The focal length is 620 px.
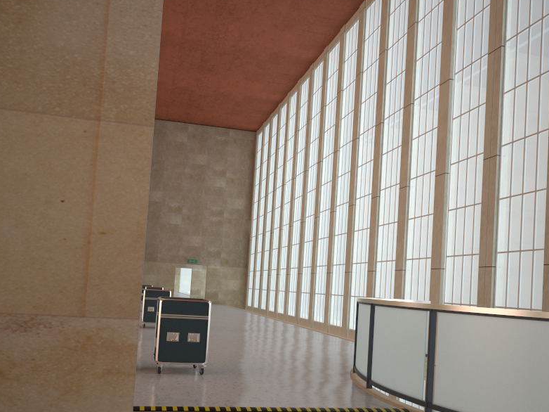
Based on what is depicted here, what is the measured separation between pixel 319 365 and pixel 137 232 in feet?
31.8

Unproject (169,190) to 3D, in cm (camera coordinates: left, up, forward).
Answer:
(1006, 140, 6062)

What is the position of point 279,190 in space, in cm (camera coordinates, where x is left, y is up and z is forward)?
(-44, 125, 5054)

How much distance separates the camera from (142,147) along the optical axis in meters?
6.80

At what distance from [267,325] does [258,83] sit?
23.5 m

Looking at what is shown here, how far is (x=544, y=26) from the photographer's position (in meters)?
17.9

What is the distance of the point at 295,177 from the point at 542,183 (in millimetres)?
28951

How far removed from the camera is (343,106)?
35966 mm

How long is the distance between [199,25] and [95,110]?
33414 mm

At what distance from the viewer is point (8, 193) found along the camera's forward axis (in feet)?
21.3

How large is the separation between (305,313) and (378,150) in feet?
47.1

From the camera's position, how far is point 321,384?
40.2 ft

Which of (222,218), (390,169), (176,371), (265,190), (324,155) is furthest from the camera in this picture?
(222,218)

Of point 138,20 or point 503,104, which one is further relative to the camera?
point 503,104

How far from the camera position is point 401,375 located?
34.1 ft

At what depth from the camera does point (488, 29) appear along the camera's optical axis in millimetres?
20702

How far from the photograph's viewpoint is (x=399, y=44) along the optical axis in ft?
94.1

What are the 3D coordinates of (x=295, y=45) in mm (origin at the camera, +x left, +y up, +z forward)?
(-1393, 10157, 40440)

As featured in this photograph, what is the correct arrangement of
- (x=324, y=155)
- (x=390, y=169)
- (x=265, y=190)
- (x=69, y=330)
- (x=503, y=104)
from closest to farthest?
(x=69, y=330) → (x=503, y=104) → (x=390, y=169) → (x=324, y=155) → (x=265, y=190)

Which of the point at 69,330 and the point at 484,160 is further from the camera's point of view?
the point at 484,160

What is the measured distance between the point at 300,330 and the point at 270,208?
83.9 ft

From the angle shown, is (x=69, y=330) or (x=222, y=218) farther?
(x=222, y=218)

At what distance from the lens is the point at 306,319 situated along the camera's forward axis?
39285 millimetres
